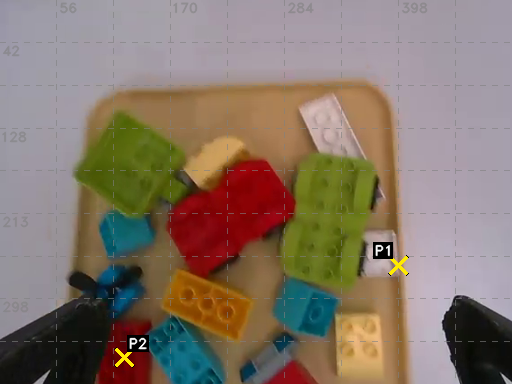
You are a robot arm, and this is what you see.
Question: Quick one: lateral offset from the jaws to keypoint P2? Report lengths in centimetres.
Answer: It comes to 11.4 cm to the left.

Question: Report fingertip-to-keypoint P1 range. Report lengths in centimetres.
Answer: roughly 19.7 cm

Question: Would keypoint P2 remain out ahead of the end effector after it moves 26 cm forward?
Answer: Nope

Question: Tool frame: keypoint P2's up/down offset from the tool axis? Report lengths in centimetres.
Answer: Should be 15.9 cm down.

